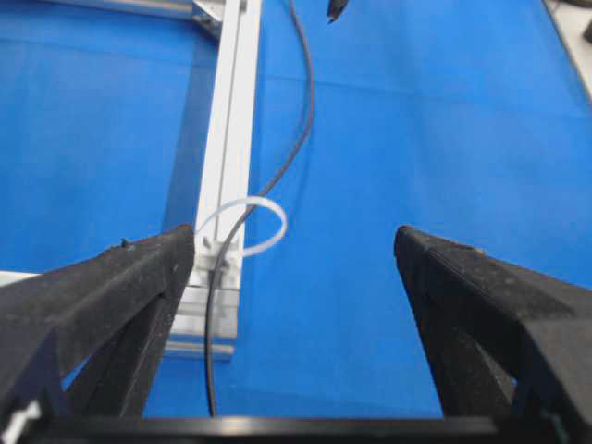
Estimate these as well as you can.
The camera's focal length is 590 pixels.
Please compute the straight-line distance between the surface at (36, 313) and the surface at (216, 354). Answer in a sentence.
Measured in 3D, the distance from the surface at (36, 313) to the surface at (216, 354) is 9.8 inches.
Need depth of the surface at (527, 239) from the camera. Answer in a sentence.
The surface at (527, 239) sits 17.0 inches from the camera.
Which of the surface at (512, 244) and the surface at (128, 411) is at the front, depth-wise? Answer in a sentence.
Looking at the surface at (512, 244) and the surface at (128, 411), what sits nearer the lens is the surface at (128, 411).
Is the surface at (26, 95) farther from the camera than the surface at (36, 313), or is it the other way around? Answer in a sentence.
Of the surface at (26, 95) and the surface at (36, 313), the one farther from the camera is the surface at (26, 95).
